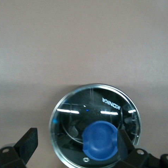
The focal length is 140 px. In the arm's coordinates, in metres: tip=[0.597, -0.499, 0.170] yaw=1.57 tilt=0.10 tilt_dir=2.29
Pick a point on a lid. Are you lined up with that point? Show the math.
Lid: pixel (78, 115)
Where the gripper would land: (77, 115)
Gap right in the picture ≈ 0.002 m
Gap up in the picture ≈ -0.001 m
Picture right, in the arm's axes = (cos(yaw), sin(yaw)) = (cos(1.57), sin(1.57)) = (0.001, 1.000)
Picture up, in the arm's axes = (-sin(yaw), cos(yaw)) = (-1.000, 0.001)
Move = gap right × picture right + gap up × picture up = 0.002 × (0.001, 1.000) + (-0.001) × (-1.000, 0.001) = (0.001, 0.002) m
Target = tip + move = (0.597, -0.499) + (0.001, 0.002) = (0.598, -0.497) m
Distance to move = √(0.001² + 0.002²) = 0.002 m
Lined up (within 0.02 m)? 0.002 < 0.02, so yes
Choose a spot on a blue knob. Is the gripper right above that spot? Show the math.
Blue knob: pixel (100, 140)
Where the gripper would land: (77, 115)
Gap right in the picture ≈ 0.034 m
Gap up in the picture ≈ -0.025 m
Picture right, in the arm's axes = (cos(yaw), sin(yaw)) = (cos(1.57), sin(1.57)) = (0.001, 1.000)
Picture up, in the arm's axes = (-sin(yaw), cos(yaw)) = (-1.000, 0.001)
Move = gap right × picture right + gap up × picture up = 0.034 × (0.001, 1.000) + (-0.025) × (-1.000, 0.001) = (0.025, 0.034) m
Target = tip + move = (0.597, -0.499) + (0.025, 0.034) = (0.622, -0.465) m
Distance to move = √(0.025² + 0.034²) = 0.042 m
Lined up (within 0.02 m)? 0.042 ≥ 0.02, so no
